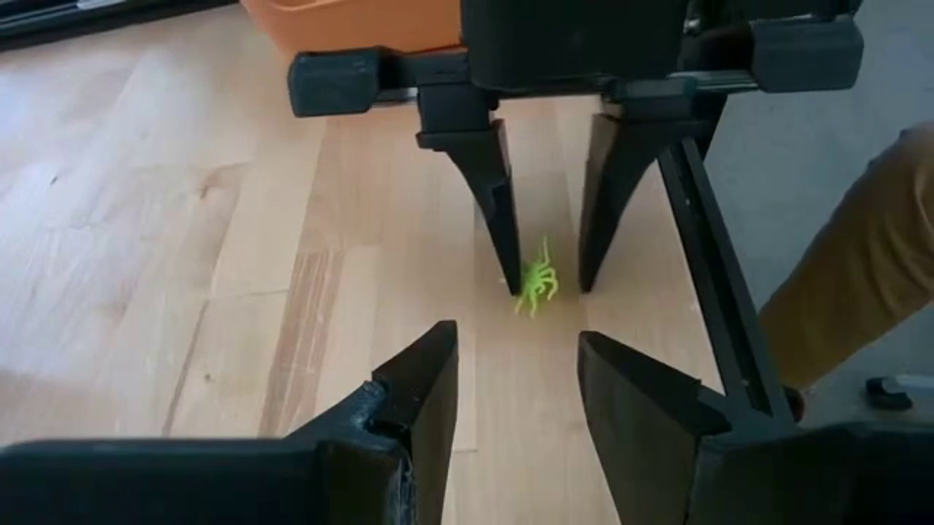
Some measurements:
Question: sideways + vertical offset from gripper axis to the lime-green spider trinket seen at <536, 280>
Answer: 18 millimeters to the right, then 21 millimeters down

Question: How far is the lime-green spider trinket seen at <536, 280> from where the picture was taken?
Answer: roughly 209 millimeters

